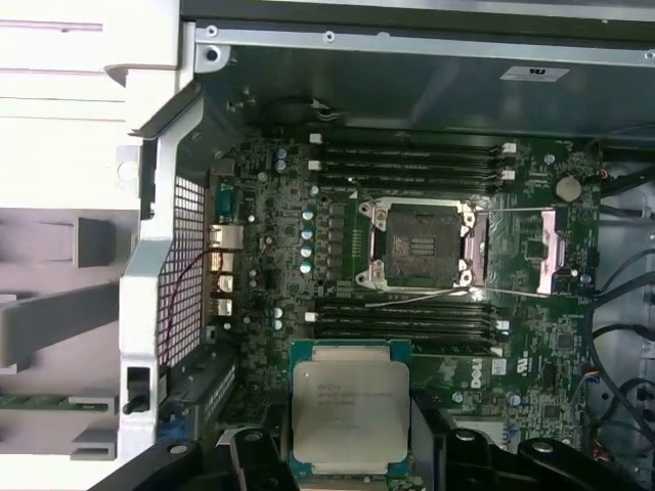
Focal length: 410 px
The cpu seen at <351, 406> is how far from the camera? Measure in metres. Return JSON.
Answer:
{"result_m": 0.144}
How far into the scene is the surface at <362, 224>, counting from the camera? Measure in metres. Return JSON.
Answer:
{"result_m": 0.325}
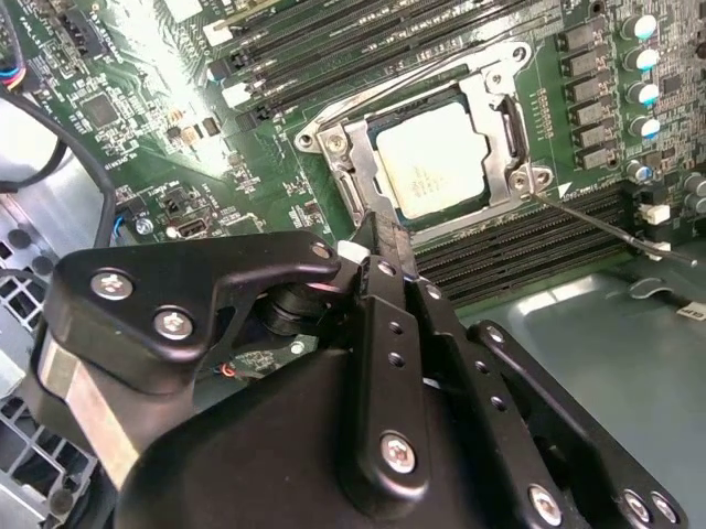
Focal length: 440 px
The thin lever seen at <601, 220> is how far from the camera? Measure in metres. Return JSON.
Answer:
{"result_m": 0.210}
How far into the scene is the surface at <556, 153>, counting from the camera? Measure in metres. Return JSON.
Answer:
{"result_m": 0.198}
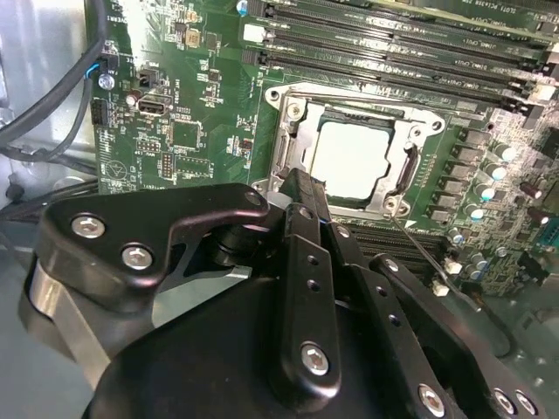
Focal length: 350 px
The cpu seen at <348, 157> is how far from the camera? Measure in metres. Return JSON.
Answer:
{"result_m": 0.198}
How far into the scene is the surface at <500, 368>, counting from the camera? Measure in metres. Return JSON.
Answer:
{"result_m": 0.087}
